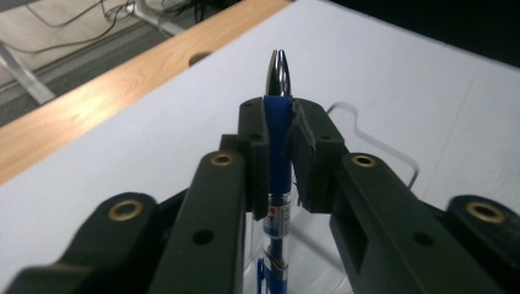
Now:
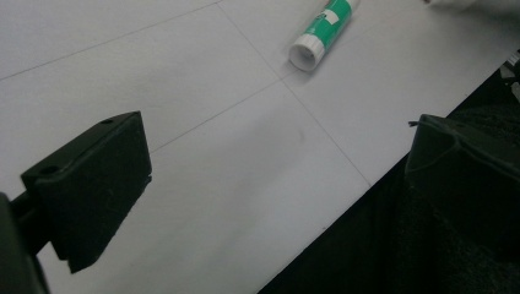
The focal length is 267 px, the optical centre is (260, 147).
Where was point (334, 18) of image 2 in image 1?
out of view
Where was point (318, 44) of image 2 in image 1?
out of view
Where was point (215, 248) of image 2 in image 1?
out of view
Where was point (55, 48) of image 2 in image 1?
out of view
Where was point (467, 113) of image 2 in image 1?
out of view
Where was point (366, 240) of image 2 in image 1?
out of view
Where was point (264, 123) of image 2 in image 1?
out of view
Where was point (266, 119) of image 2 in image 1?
out of view
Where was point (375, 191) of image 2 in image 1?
out of view
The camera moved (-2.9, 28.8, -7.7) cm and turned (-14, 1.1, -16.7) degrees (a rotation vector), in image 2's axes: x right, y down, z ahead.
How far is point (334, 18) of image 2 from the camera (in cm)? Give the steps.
Match in image 1: out of view, so can't triangulate
Depth by eye ≈ 21.7 cm
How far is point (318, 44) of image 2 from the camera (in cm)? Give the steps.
Match in image 1: out of view, so can't triangulate
Depth by eye ≈ 20.4 cm
